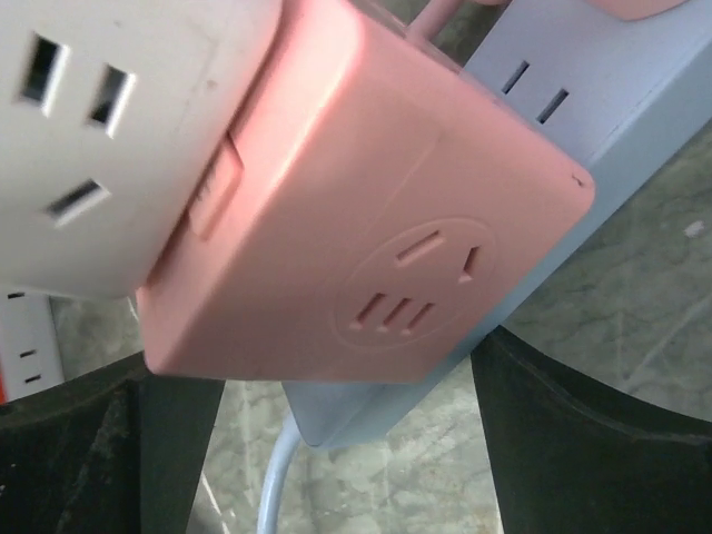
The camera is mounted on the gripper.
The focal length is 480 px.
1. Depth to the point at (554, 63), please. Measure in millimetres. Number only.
102
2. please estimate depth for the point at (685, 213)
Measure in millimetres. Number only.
123
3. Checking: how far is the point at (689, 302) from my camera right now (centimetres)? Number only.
12.6
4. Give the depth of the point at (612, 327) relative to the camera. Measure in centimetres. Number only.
13.6
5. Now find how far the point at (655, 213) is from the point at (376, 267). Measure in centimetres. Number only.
9.2
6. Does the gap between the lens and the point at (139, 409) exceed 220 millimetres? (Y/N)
N
